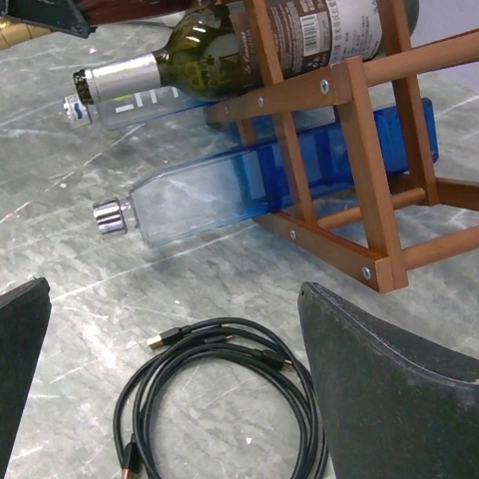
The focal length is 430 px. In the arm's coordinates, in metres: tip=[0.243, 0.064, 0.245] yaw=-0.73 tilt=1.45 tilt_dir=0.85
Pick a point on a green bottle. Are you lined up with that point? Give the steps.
Green bottle: pixel (325, 30)
Spot straight below the gripper: (205, 423)
Error right in the picture ≈ 0.109 m
Error up in the picture ≈ 0.262 m
Picture right, in the arm's axes = (cos(yaw), sin(yaw)) = (cos(-0.73), sin(-0.73)) = (0.745, -0.667)
Picture up, in the arm's axes = (-sin(yaw), cos(yaw)) = (0.667, 0.745)
Move = error right * picture right + error up * picture up = 0.109 * (0.745, -0.667) + 0.262 * (0.667, 0.745) = (0.256, 0.122) m
Target = tip + move = (0.243, 0.064) + (0.256, 0.122) = (0.499, 0.186) m
Distance to move = sqrt(0.256^2 + 0.122^2) = 0.284 m
Lined up (within 0.02 m)? 0.284 >= 0.02, so no
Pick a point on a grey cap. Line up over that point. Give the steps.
Grey cap: pixel (108, 215)
Spot straight below the gripper: (205, 423)
Error right in the picture ≈ -0.075 m
Error up in the picture ≈ 0.151 m
Picture right, in the arm's axes = (cos(yaw), sin(yaw)) = (cos(-0.73), sin(-0.73)) = (0.745, -0.667)
Picture up, in the arm's axes = (-sin(yaw), cos(yaw)) = (0.667, 0.745)
Move = error right * picture right + error up * picture up = -0.075 * (0.745, -0.667) + 0.151 * (0.667, 0.745) = (0.045, 0.163) m
Target = tip + move = (0.243, 0.064) + (0.045, 0.163) = (0.288, 0.227) m
Distance to move = sqrt(0.045^2 + 0.163^2) = 0.169 m
Lined up before the move (within 0.02 m)? 0.169 >= 0.02, so no
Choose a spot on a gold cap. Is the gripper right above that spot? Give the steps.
Gold cap: pixel (8, 32)
Spot straight below the gripper: (205, 423)
Error right in the picture ≈ -0.188 m
Error up in the picture ≈ 0.348 m
Picture right, in the arm's axes = (cos(yaw), sin(yaw)) = (cos(-0.73), sin(-0.73)) = (0.745, -0.667)
Picture up, in the arm's axes = (-sin(yaw), cos(yaw)) = (0.667, 0.745)
Move = error right * picture right + error up * picture up = -0.188 * (0.745, -0.667) + 0.348 * (0.667, 0.745) = (0.092, 0.385) m
Target = tip + move = (0.243, 0.064) + (0.092, 0.385) = (0.335, 0.449) m
Distance to move = sqrt(0.092^2 + 0.385^2) = 0.396 m
Lined up (within 0.02 m)? 0.396 >= 0.02, so no
